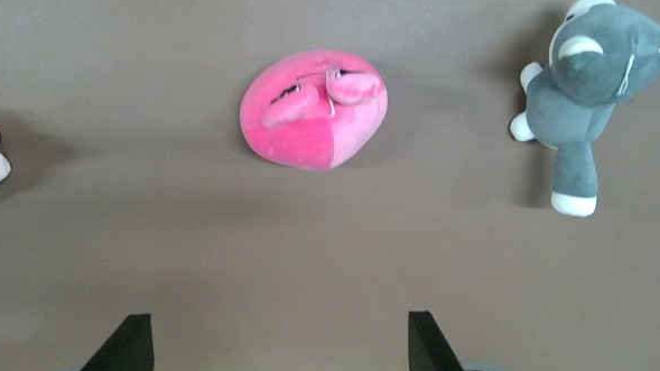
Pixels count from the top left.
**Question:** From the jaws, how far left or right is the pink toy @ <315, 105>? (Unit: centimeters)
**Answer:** Right by 2.0 cm

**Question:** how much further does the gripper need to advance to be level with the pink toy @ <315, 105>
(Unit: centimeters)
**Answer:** 31.0 cm

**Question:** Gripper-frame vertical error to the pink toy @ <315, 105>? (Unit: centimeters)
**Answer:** Up by 8.3 cm

